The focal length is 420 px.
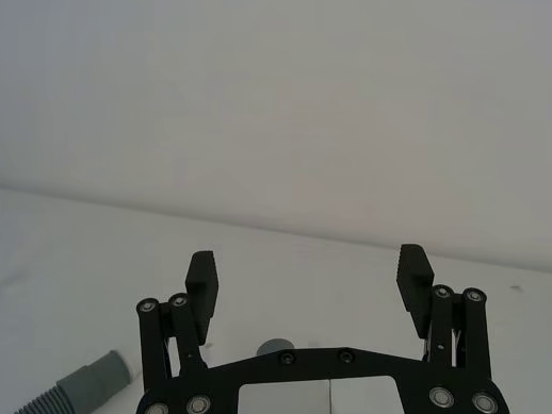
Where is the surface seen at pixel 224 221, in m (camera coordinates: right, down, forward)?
(-0.058, 0.017, 0.476)

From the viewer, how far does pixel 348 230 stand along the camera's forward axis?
0.442 metres

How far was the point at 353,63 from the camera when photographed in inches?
14.17

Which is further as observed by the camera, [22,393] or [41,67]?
[41,67]

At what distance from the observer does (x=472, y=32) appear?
12.85 inches

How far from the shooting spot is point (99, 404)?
10.14 inches

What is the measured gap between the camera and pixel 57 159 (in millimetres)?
491

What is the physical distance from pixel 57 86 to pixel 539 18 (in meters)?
0.448

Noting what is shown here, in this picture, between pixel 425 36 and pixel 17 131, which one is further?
pixel 17 131

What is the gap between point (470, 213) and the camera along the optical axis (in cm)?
39.9

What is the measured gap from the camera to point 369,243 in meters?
0.444

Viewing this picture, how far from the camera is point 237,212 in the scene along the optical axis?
46.8 cm

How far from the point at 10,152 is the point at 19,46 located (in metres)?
0.134

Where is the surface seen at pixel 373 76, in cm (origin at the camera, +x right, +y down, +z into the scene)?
(8.4, -11.3, 36.0)

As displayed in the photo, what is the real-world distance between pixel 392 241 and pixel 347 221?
0.169 ft

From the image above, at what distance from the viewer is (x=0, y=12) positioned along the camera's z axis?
16.27 inches

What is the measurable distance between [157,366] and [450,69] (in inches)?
12.75

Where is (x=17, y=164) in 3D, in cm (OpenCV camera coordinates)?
(-30.7, -5.1, 50.8)

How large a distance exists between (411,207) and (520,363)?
169 mm

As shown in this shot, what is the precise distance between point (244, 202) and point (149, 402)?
1.160 ft
